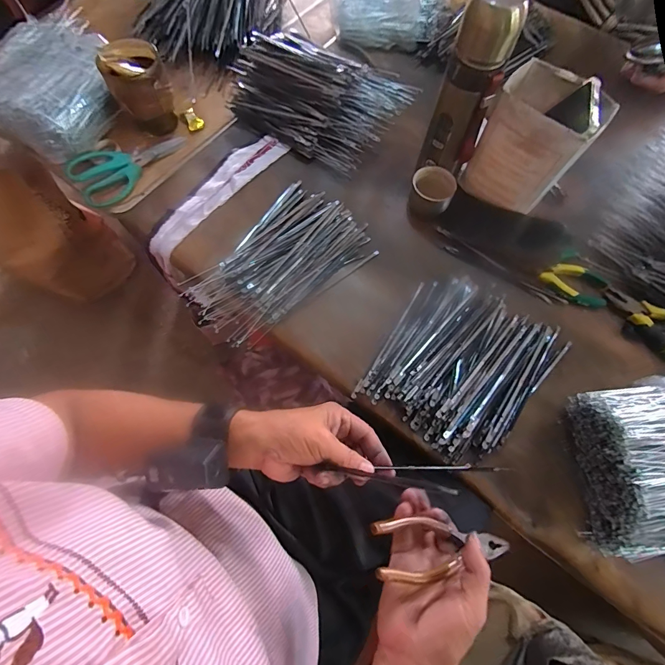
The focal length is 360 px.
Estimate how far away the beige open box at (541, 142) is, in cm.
49.8
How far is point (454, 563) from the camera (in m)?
0.320
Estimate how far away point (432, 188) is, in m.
0.513
